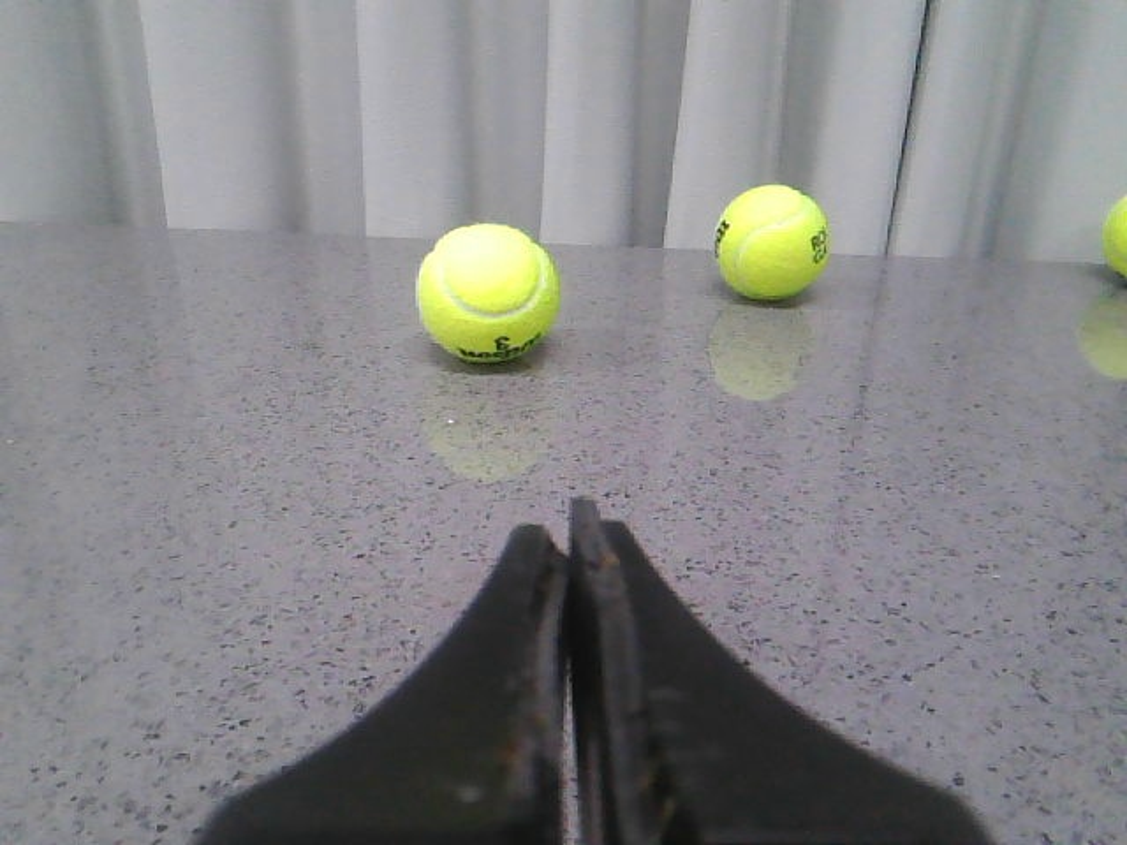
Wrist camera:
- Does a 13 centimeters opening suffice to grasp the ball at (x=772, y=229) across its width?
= yes
